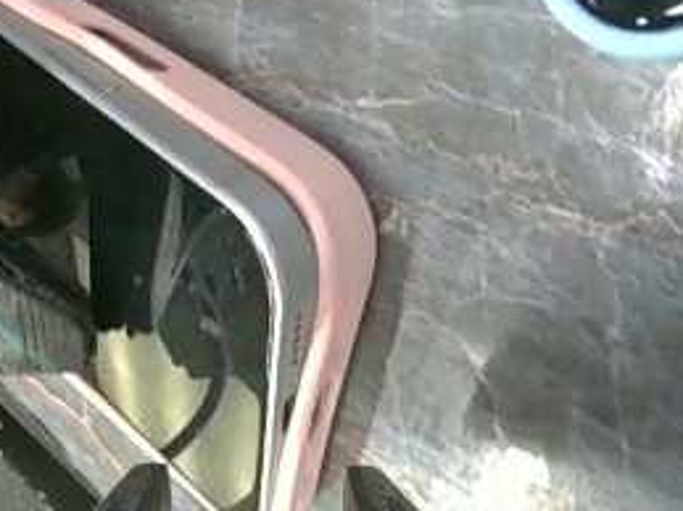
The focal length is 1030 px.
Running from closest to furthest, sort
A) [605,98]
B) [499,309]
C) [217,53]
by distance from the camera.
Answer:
[605,98]
[499,309]
[217,53]

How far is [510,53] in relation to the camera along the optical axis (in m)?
0.12

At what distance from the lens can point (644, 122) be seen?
116 millimetres

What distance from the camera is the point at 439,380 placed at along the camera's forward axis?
5.96 inches

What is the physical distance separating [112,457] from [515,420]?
0.393ft

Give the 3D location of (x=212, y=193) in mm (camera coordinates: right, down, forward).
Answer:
(-18, -8, 141)

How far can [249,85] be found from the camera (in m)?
0.16

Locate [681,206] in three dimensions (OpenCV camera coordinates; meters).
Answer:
(0.037, -0.005, 0.116)

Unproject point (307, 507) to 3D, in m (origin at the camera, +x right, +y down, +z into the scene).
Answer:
(-0.006, 0.045, 0.183)

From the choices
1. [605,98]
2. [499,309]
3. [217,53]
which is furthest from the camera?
[217,53]

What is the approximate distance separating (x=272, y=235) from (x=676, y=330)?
0.170ft

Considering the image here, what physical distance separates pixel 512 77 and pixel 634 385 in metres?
0.04

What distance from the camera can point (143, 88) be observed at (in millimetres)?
155

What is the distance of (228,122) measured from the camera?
0.15 m

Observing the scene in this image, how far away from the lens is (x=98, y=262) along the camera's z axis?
0.582ft

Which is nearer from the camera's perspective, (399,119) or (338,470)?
(399,119)

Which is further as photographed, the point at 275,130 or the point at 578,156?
the point at 275,130

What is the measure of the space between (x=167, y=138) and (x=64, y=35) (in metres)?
0.03

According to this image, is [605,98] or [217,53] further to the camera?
[217,53]

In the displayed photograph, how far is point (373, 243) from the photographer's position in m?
0.15

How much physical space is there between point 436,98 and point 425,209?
0.051 ft

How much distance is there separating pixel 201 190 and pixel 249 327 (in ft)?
0.07

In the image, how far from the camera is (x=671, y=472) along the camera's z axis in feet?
0.42
